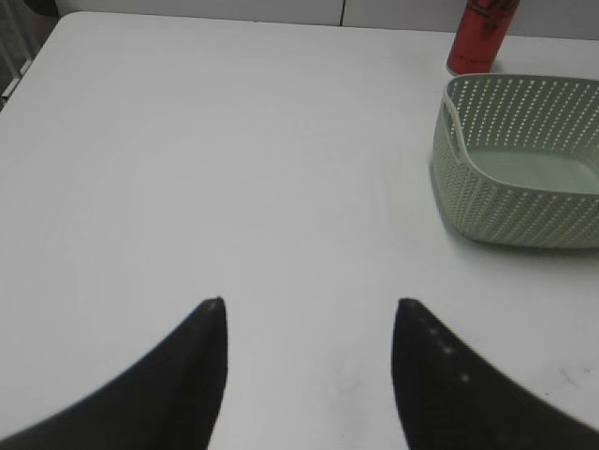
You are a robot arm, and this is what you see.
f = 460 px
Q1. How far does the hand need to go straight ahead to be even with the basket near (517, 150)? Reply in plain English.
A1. Counting only the direction the gripper points, the basket near (517, 150) is ahead of the jaw tips by 0.372 m.

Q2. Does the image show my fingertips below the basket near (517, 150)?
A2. Yes.

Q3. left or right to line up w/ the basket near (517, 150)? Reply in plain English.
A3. To reach the basket near (517, 150), the hand has to go right.

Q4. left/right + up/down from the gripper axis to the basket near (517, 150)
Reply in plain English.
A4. To center the basket near (517, 150) on the tool axis, the gripper moves 0.219 m right and 0.036 m down.

